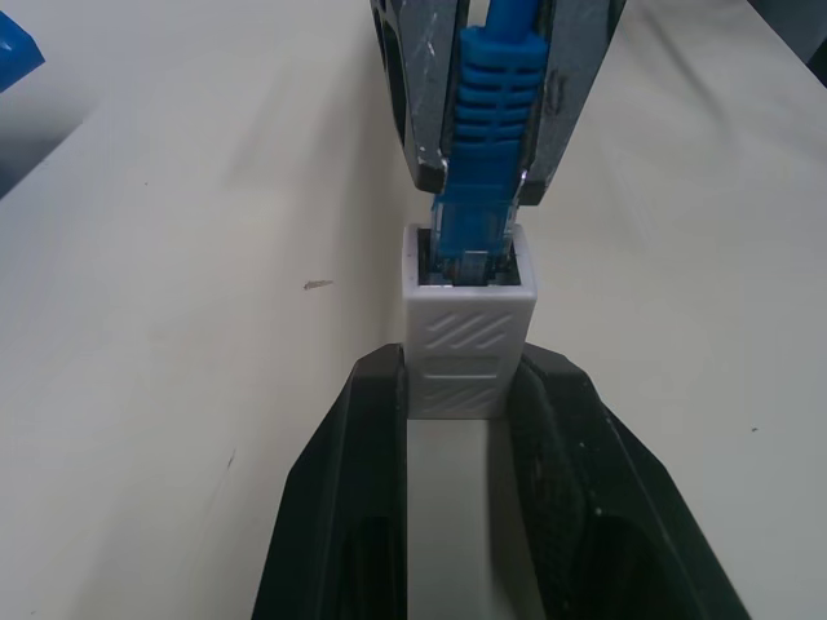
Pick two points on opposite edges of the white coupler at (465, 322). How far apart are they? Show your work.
Actual span ≈ 1.9 cm
Opposite edges: (406, 322), (529, 322)
Apparent span = 529 − 406 = 123 px
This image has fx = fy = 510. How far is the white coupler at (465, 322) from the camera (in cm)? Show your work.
Depth = focal length × actual span ÷ apparent span = 510 × 1.9 ÷ 123 = 7.9 cm
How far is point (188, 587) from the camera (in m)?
0.086
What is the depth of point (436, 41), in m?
0.061
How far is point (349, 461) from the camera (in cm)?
6.5
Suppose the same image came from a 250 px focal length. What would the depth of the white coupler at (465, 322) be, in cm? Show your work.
Depth = focal length × actual span ÷ apparent span = 250 × 1.9 ÷ 123 = 3.9 cm
